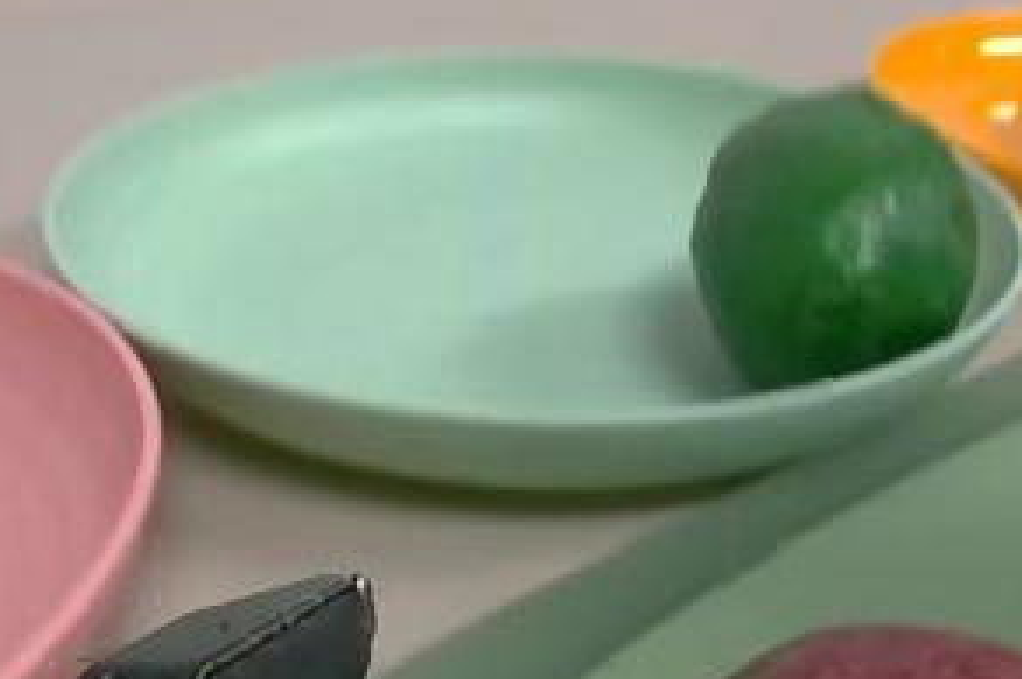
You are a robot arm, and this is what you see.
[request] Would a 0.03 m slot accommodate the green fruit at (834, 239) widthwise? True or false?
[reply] False.
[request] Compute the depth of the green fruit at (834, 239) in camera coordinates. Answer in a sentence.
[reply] The depth is 0.235 m.
